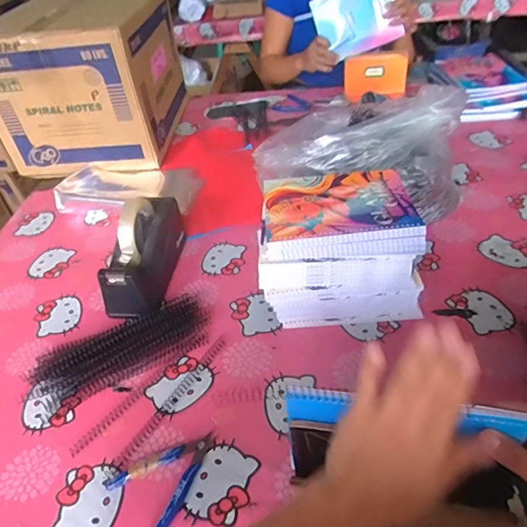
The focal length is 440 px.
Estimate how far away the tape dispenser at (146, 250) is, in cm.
68.9
